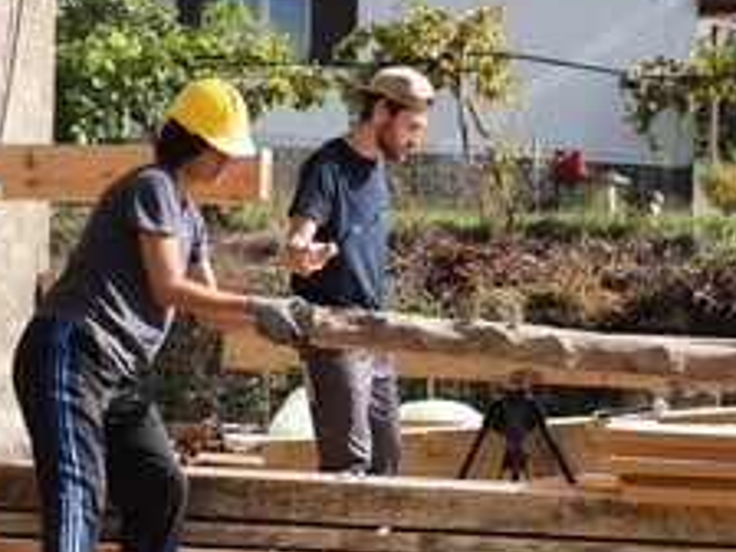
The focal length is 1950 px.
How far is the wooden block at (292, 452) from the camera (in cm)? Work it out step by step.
Edges: (259, 453), (317, 454)
True size ≈ 27.0 cm
Apparent size = √((317 - 259)² + (454 - 453)²) = 58 px
Depth = focal length × true size / apparent size = 1950 × 27.0 / 58 = 907.8 cm
